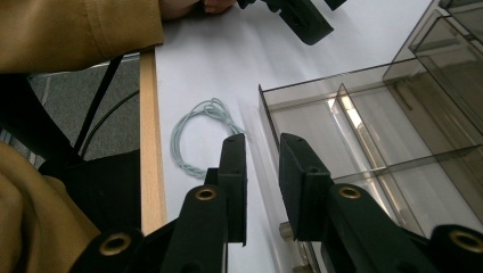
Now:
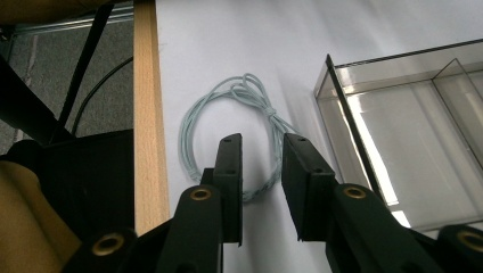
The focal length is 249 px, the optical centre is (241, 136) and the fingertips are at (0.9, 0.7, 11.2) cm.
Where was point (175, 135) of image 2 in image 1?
[168, 140]
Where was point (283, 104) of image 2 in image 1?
[239, 116]
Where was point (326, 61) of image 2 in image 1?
[258, 88]
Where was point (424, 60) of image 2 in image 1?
[321, 85]
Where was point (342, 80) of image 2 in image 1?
[268, 100]
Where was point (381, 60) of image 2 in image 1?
[291, 86]
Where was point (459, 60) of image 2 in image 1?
[345, 85]
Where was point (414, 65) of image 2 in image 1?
[315, 88]
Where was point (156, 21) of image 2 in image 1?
[155, 66]
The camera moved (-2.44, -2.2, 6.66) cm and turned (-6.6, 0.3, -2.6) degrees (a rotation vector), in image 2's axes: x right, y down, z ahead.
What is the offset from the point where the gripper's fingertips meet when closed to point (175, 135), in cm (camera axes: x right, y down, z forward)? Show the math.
Same point in image 1: (168, 140)
Lens distortion: small
Without the rotation = (168, 140) rotated by (6.6, -0.3, 2.6) degrees = (167, 108)
Shift in y = 108 - 135 = -27 px
Pixels from centre = 108 - 136 = -28 px
Depth = (focal length * move down - pixels from centre * move ahead) / shift = (249 * (-2.2) - (-28) * 6.66) / (-27) = (-547.8 - (-186.48)) / (-27) = -361.32 / (-27) = 13.4 cm
Right of the camera = (x - centre x) * depth / focal length = (175 - 241) * 13.4 / 249 = -3.6 cm
Down from the camera = (y - centre y) * depth / focal length = (135 - 136) * 13.4 / 249 = -0.1 cm
Offset = (right, down, depth) - fingertips = (-3.6, -0.1, 13.4) - (0.9, 0.7, 11.2) = (-4.5, -0.8, 2.2) cm
If I closed now, would that point be between the fingertips? no
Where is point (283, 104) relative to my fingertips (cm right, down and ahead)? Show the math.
Same point in image 1: (239, 116)
Lens distortion: small
Without the rotation = (239, 116) rotated by (6.6, -0.3, 2.6) degrees = (239, 87)
Shift in x = 239 - 283 = -44 px
Pixels from centre = 239 - 241 = -2 px
Depth = (focal length * move right - pixels from centre * move ahead) / shift = (249 * (-2.44) - (-2) * 6.66) / (-44) = (-607.56 - (-13.32)) / (-44) = -594.24 / (-44) = 13.5 cm
Right of the camera = (x - centre x) * depth / focal length = (283 - 241) * 13.5 / 249 = 2.3 cm
Down from the camera = (y - centre y) * depth / focal length = (104 - 136) * 13.5 / 249 = -1.7 cm
Offset = (right, down, depth) - fingertips = (2.3, -1.7, 13.5) - (0.9, 0.7, 11.2) = (1.4, -2.4, 2.3) cm
If I closed now, would that point be between the fingertips? no
